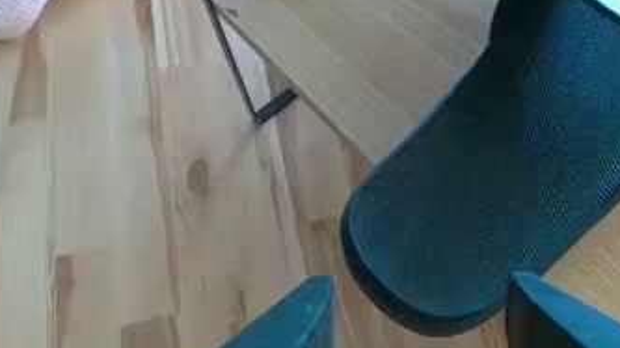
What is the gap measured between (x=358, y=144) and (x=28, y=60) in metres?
0.381

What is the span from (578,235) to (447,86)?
0.109 meters

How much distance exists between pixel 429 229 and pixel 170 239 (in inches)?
10.55

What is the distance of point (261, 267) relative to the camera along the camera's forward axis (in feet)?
1.414

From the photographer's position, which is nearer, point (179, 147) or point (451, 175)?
point (451, 175)

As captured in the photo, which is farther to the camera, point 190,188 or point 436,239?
point 190,188

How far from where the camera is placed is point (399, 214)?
9.19 inches

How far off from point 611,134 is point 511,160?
40 millimetres

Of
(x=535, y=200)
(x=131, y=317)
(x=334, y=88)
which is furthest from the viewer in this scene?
(x=131, y=317)

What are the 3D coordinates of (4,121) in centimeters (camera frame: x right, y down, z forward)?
(-25.0, -4.3, 52.4)

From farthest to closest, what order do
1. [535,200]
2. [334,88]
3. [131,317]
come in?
[131,317] > [334,88] > [535,200]

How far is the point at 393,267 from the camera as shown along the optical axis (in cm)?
22.6

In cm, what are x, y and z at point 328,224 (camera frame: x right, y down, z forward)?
(1.5, 3.7, 44.0)

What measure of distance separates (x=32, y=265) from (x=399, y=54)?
0.314 meters

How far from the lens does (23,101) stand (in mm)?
531

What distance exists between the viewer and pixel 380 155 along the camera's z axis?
28.8 centimetres

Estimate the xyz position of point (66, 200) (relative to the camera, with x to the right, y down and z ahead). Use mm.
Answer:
(-185, 20, 480)

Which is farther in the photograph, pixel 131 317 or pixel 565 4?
pixel 131 317

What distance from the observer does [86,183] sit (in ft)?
1.589

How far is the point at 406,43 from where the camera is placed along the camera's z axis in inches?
12.50

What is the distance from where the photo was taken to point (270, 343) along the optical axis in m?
0.076

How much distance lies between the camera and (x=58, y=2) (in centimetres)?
58.0

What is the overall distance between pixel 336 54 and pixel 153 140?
22.4cm
